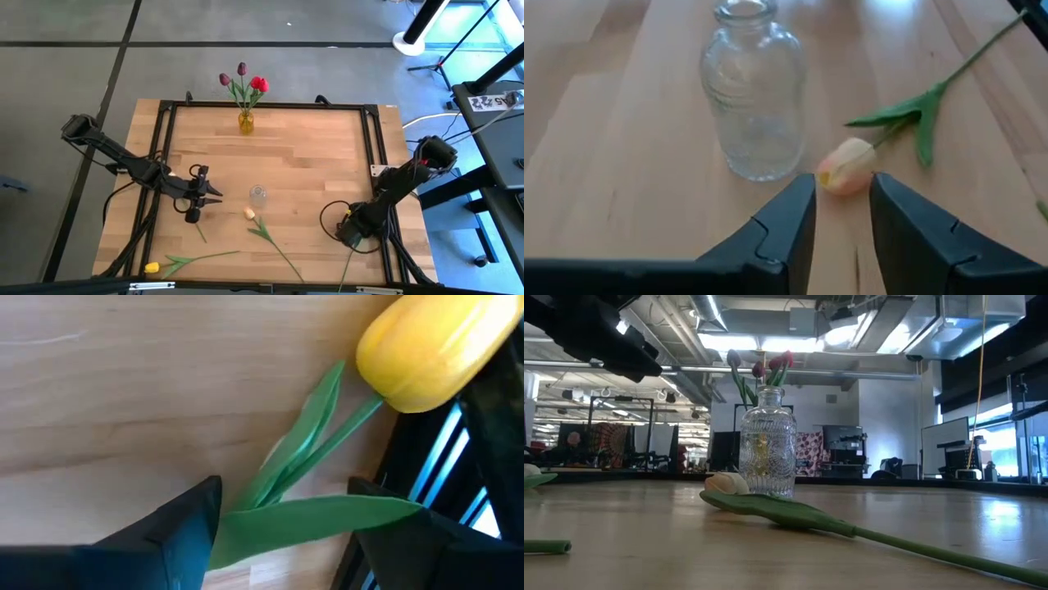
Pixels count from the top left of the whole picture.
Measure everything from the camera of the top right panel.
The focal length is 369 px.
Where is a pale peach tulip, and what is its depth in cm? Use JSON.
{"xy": [844, 165], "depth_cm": 25.6}
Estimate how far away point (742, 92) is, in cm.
21.6
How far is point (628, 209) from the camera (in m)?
0.27
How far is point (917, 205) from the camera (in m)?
0.08
